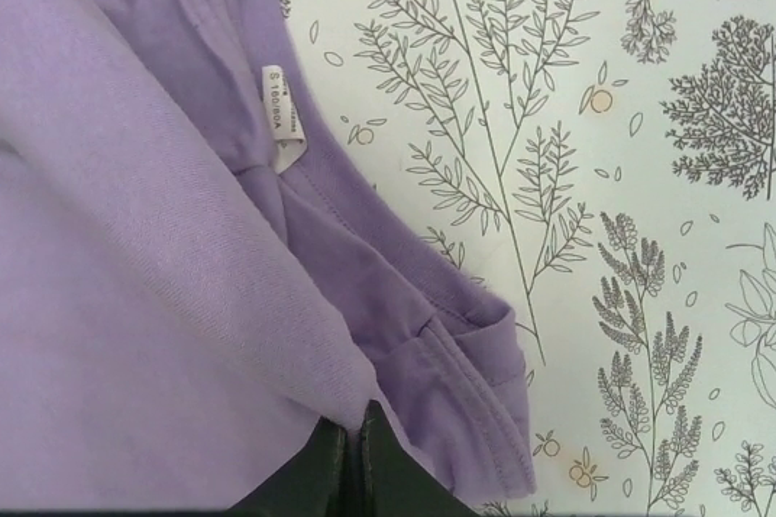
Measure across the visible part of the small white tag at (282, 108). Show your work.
Actual size ~ 3.5 cm
Edge pixels: (275, 66), (292, 163)
Size in pixels = sqrt((292 - 275)**2 + (163 - 66)**2) = 98 px
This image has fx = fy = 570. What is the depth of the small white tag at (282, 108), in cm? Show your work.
Distance from the camera = focal length * actual size / size in pixels = 570 * 3.5 / 98 = 20.4 cm
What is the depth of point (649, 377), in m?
0.20
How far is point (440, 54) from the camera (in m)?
0.20
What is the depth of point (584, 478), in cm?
20.5
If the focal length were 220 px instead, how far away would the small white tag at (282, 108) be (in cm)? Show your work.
Distance from the camera = focal length * actual size / size in pixels = 220 * 3.5 / 98 = 7.9 cm
